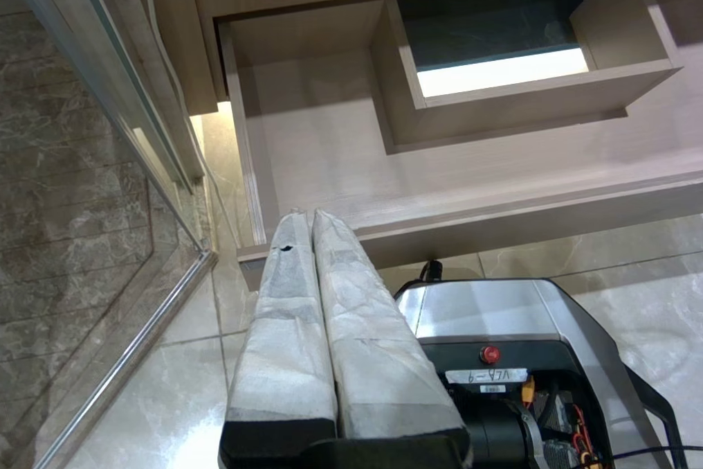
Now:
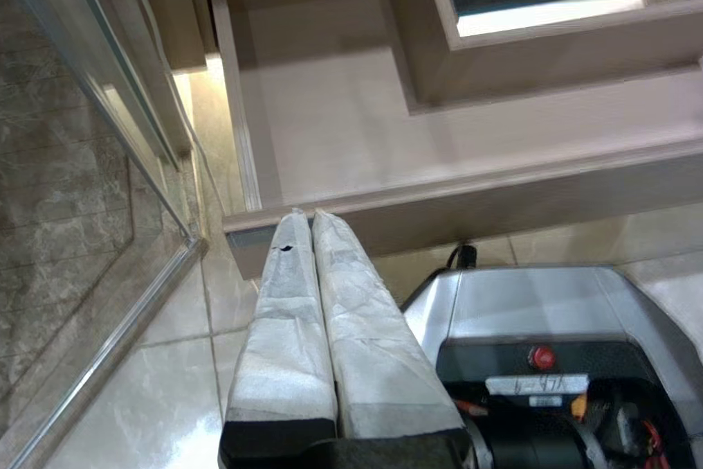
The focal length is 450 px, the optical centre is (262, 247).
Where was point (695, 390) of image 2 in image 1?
[610, 378]
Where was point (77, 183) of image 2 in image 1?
[103, 204]
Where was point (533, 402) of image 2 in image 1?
[483, 389]
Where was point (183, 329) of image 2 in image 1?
[196, 330]
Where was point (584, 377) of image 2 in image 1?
[524, 369]
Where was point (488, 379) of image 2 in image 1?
[448, 371]
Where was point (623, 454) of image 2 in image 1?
[560, 432]
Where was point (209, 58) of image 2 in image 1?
[220, 104]
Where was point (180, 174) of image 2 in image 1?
[193, 197]
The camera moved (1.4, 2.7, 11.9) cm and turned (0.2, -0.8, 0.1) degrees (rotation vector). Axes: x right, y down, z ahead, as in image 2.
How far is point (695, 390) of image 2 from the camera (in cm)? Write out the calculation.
Match in image 1: (610, 378)
Lens distortion: too large to triangulate
Depth ≈ 50.0 cm
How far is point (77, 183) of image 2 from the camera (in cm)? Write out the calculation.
Match in image 1: (103, 204)
Lens distortion: small
Corrected for the turn = (103, 204) rotated by (-0.2, 0.8, -0.1) degrees = (110, 206)
Parallax in x = 110 - 77 = 33 px
Pixels from centre = 110 - 262 = -152 px
Depth = (focal length · move right - pixels from centre · move ahead) / parallax = (450 · 1.4 - (-152) · 11.9) / 33 = (630 - (-1808.8)) / 33 = 2438.8 / 33 = 73.9 cm
